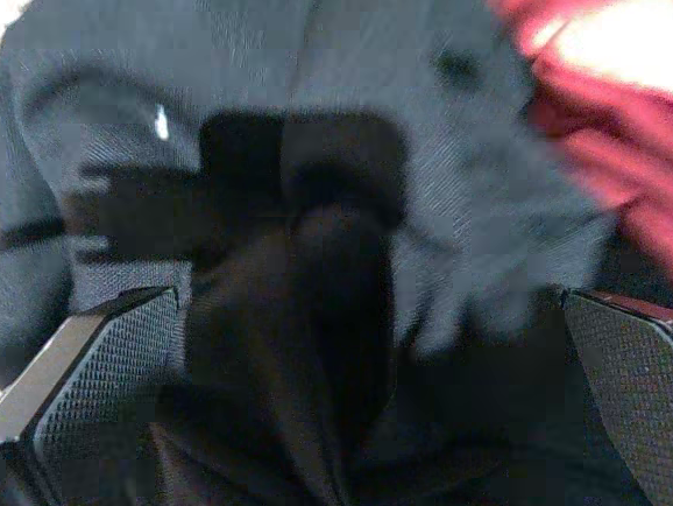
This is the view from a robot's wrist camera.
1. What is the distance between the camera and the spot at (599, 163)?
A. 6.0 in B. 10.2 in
A
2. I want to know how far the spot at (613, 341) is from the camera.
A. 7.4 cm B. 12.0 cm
A
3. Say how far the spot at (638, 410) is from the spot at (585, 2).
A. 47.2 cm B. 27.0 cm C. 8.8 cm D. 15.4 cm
D
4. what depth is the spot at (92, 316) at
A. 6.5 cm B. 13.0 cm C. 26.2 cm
A
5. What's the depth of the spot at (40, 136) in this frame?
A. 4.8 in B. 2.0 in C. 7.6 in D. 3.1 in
D
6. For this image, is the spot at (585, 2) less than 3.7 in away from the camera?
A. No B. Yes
A
